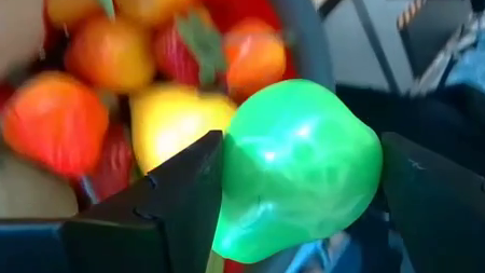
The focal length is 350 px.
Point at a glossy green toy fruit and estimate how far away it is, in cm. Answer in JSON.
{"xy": [302, 150], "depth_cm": 9.2}
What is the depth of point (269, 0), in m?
0.146
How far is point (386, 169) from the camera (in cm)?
9.6
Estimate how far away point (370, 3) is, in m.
1.894
